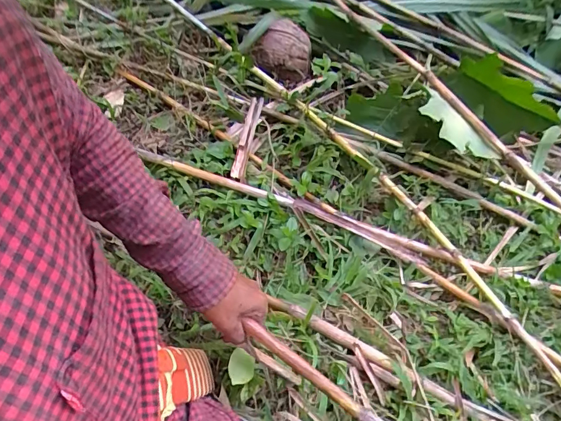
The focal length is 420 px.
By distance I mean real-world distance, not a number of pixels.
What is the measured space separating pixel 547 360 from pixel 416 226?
26.6 centimetres

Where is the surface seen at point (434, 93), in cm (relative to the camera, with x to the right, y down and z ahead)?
(29.7, -22.6, 80.7)

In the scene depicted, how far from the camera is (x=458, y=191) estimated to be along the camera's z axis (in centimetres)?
78.7

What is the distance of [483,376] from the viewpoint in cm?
58.6

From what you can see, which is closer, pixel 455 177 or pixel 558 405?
pixel 558 405

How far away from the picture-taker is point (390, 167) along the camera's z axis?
0.824m

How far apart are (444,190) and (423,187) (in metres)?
0.040

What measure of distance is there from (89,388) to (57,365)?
0.029 metres

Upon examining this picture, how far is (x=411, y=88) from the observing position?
2.812 ft

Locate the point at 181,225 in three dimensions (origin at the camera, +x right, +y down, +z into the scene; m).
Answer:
(-0.101, 0.015, 0.426)

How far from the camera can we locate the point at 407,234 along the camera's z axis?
0.716 metres

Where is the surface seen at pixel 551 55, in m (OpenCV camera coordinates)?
(0.686, -0.392, 1.059)

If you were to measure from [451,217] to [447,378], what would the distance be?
29.3cm

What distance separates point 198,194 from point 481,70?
62.6cm

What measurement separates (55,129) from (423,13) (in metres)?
1.047

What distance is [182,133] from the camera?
0.810 m

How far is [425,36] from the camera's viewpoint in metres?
1.031

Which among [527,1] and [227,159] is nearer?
[227,159]

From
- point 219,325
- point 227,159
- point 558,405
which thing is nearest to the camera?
point 219,325

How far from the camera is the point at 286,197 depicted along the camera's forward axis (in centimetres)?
72.8

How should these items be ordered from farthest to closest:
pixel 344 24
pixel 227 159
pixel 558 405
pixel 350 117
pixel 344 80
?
pixel 344 24
pixel 344 80
pixel 350 117
pixel 227 159
pixel 558 405

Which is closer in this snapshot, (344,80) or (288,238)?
(288,238)

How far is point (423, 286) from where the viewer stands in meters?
0.657
